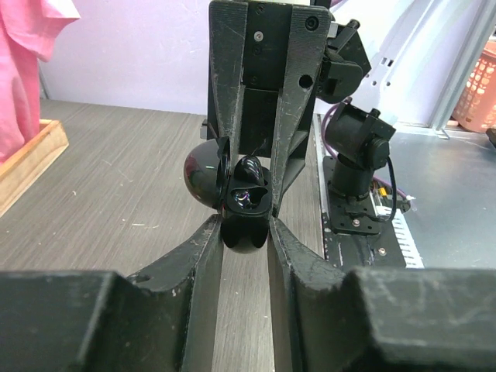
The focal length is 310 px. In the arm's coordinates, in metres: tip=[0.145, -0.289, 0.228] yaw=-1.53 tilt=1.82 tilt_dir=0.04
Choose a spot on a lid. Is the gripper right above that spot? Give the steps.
Lid: pixel (204, 174)
Spot straight below the gripper: (243, 221)
Gap right in the image ≈ -0.015 m
Gap up in the image ≈ -0.007 m, after correcting for the viewing angle (in raw pixels, the point is above the landing spot)
Image right, in the arm's axes = (cos(yaw), sin(yaw)) = (cos(-1.53), sin(-1.53)) = (0.041, -0.999)
Image up, in the arm's axes = (-sin(yaw), cos(yaw)) = (0.999, 0.041)
Move = gap right · image right + gap up · image up = -0.015 · (0.041, -0.999) + (-0.007) · (0.999, 0.041) = (-0.008, 0.015) m
New position = tip + move = (0.145, -0.289) + (-0.008, 0.015) = (0.137, -0.274) m
Length of the move = √((-0.008)² + 0.015²) = 0.017 m
Lined up (within 0.02 m)? 0.017 < 0.02, so yes
